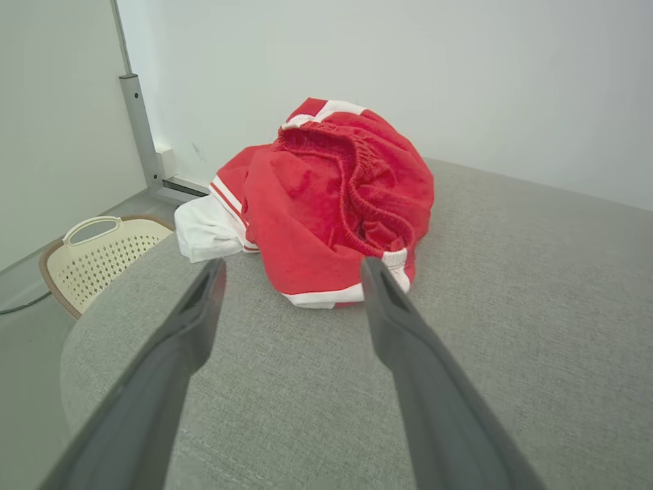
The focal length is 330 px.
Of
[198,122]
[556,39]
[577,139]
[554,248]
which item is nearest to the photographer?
[554,248]

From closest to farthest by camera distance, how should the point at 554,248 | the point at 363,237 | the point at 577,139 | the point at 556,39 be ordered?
the point at 363,237
the point at 554,248
the point at 556,39
the point at 577,139

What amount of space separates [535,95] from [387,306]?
0.637m

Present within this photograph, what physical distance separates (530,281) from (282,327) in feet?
0.664

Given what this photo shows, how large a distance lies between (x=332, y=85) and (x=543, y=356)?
2.010 feet

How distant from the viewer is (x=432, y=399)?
0.213ft

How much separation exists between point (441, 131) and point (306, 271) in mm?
527

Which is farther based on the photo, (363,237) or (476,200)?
(476,200)

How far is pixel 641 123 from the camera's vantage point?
0.536 meters

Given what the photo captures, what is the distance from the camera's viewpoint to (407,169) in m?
0.307

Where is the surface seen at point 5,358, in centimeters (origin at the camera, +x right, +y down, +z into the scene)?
(-61.9, 21.9, 54.7)

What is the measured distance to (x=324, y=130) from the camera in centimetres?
29.4

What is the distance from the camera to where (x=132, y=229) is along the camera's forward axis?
2.281 feet

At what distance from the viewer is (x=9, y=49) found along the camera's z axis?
52.9 cm

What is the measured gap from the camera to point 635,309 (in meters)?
0.261

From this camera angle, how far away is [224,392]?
0.205 metres

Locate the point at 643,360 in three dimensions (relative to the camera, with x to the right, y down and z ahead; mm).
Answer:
(210, 77, 228)

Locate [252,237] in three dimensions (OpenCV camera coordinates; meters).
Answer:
(-0.061, -0.007, 0.269)

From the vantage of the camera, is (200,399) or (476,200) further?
(476,200)

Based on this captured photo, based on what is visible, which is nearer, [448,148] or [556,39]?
[556,39]

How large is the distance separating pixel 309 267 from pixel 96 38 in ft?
2.677

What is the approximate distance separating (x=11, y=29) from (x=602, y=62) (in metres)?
0.981

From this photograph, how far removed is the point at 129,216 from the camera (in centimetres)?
68.9
